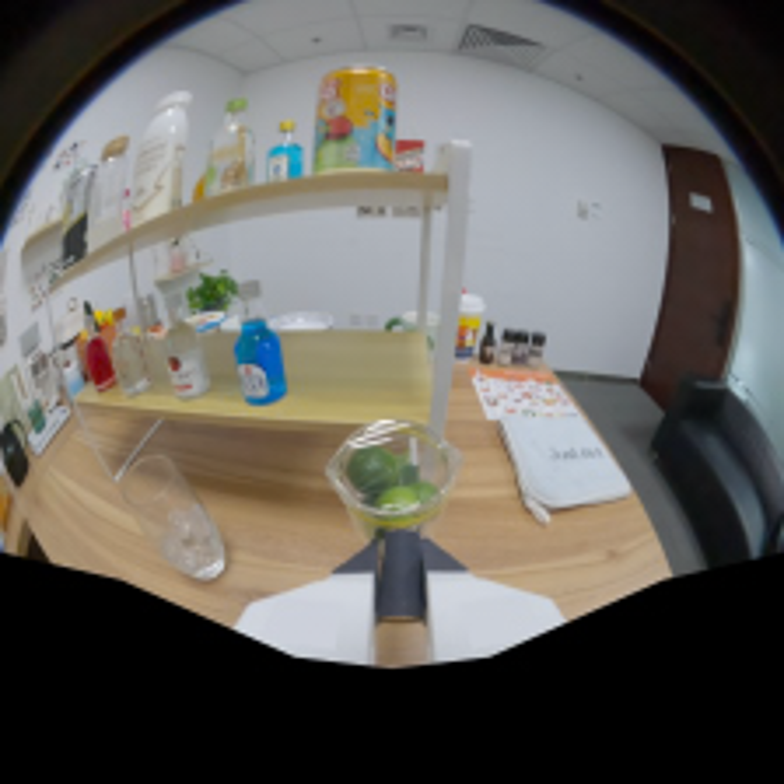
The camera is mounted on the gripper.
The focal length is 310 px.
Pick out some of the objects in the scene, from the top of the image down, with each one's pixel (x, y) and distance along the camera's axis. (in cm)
- clear glass bottle: [285, 162], 21.6 cm
- green potted plant: [218, 292], 127.3 cm
- small dark bottle: [488, 348], 65.9 cm
- blue liquid bottle: [257, 351], 21.4 cm
- clear glass bottle: [519, 351], 65.7 cm
- clear glass bottle: [187, 365], 22.5 cm
- clear drinking glass: [162, 502], 17.1 cm

